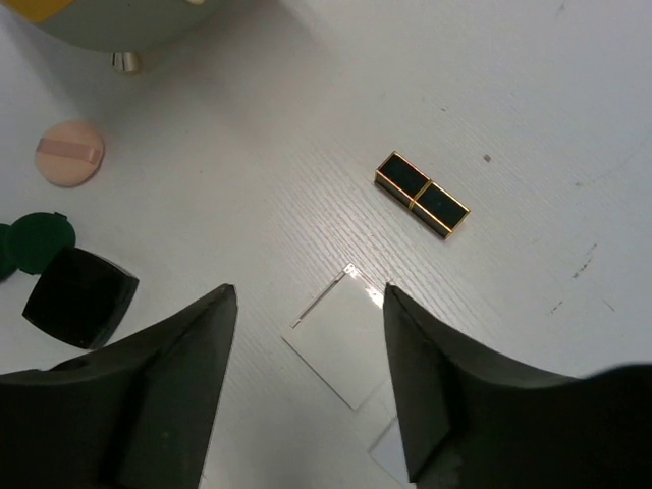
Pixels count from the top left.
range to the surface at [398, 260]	31 cm
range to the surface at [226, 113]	35 cm
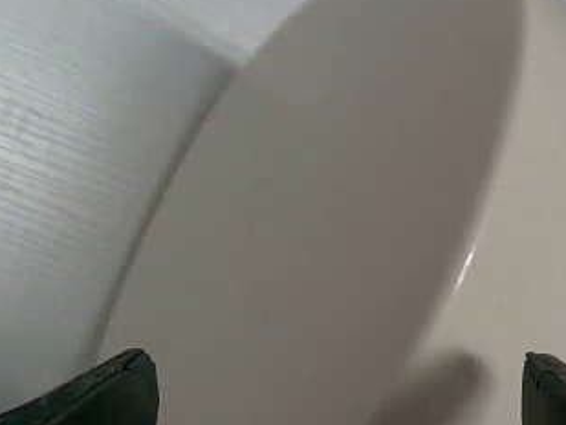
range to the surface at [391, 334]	16 cm
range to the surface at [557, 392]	11 cm
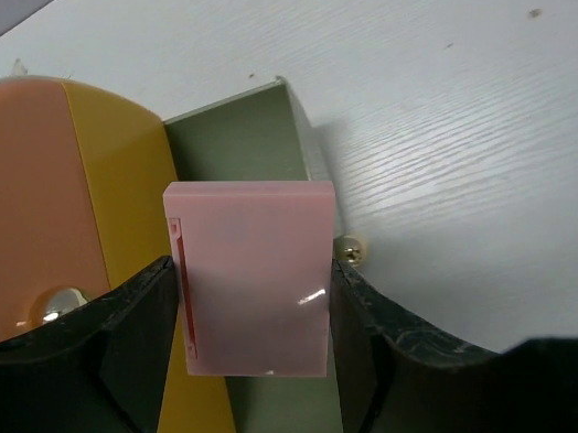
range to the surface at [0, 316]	14 cm
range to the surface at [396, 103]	33 cm
